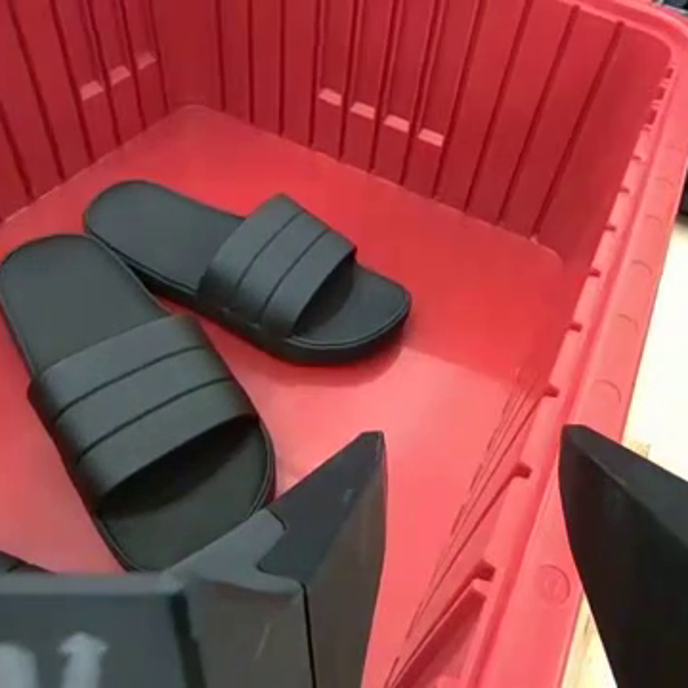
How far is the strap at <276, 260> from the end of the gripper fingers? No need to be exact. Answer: Looks like 32 cm.
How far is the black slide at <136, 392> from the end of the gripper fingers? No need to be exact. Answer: Looks like 26 cm.
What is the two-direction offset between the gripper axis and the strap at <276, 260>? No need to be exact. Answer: Aligning the claw with the strap at <276, 260> in the gripper's frame takes 11 cm to the left and 3 cm down.
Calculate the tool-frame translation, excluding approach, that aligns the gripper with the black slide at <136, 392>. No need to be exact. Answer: Move the gripper 16 cm to the left and 7 cm down.
